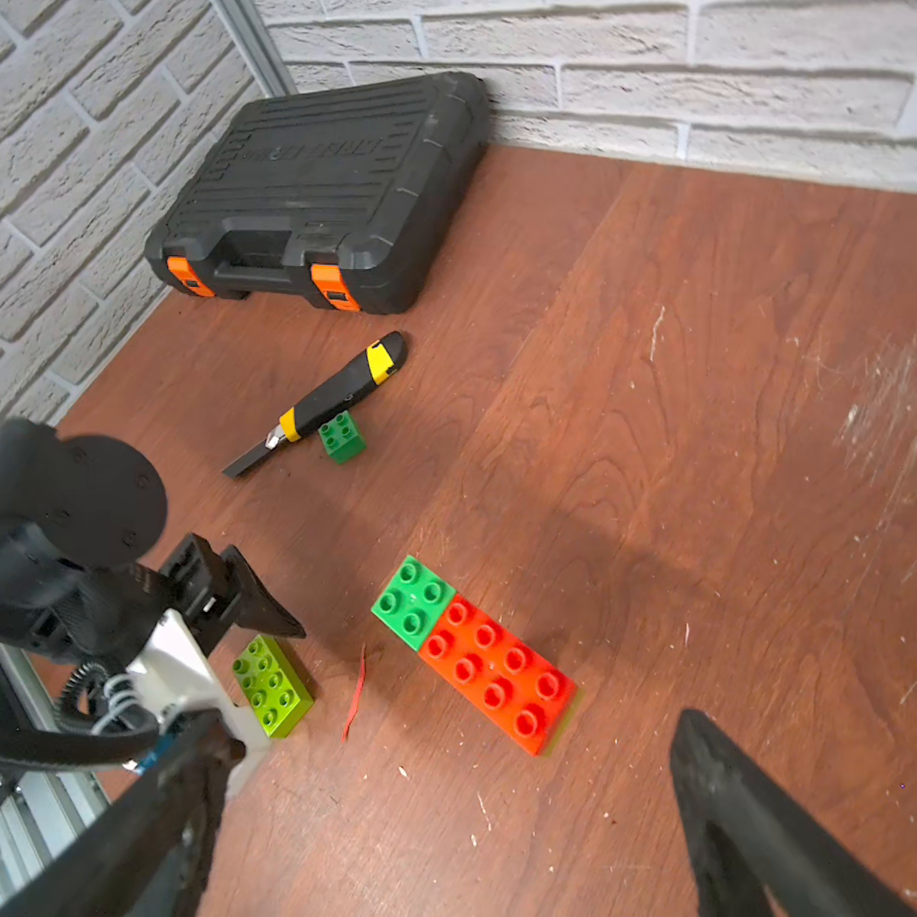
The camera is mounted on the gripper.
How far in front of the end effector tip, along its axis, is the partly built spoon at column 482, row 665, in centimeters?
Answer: 9.7
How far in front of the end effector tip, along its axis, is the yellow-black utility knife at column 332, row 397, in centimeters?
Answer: 38.8
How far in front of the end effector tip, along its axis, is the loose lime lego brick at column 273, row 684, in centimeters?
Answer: 19.9
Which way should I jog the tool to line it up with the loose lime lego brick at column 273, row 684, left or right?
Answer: left
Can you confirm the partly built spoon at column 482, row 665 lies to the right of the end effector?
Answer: Yes
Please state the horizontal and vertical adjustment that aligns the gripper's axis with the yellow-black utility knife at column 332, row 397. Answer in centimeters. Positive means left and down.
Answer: (11.6, 8.7)
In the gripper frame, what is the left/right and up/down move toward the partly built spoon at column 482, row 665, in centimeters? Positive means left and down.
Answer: (-1.2, 8.9)
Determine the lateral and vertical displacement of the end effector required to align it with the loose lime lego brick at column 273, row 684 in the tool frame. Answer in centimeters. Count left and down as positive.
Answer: (13.1, 22.0)
